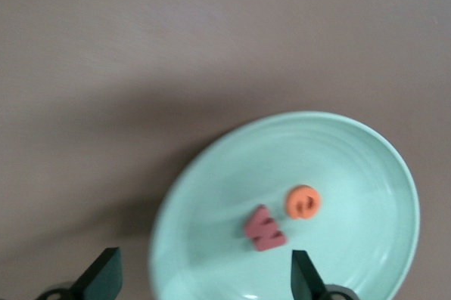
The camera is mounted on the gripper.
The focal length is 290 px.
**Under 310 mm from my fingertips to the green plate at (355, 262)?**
yes

